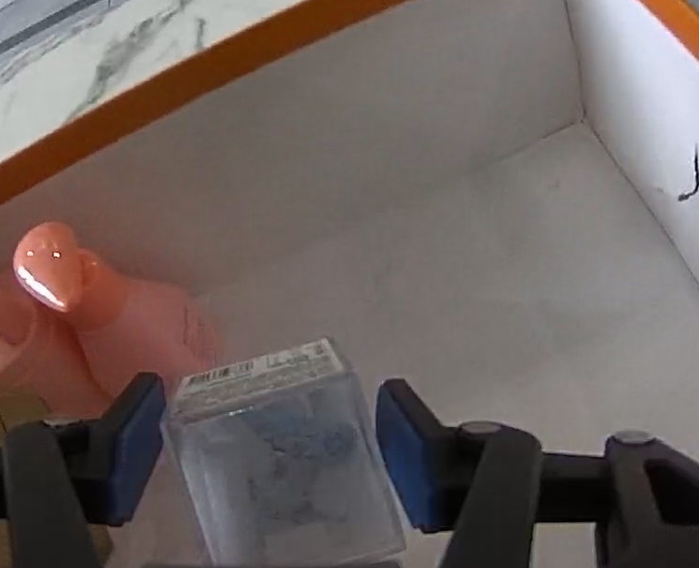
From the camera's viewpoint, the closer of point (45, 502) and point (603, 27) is point (45, 502).
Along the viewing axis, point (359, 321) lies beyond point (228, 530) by 152 mm.
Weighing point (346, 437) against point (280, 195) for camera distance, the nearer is point (346, 437).
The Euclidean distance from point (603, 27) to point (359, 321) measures 147 mm.
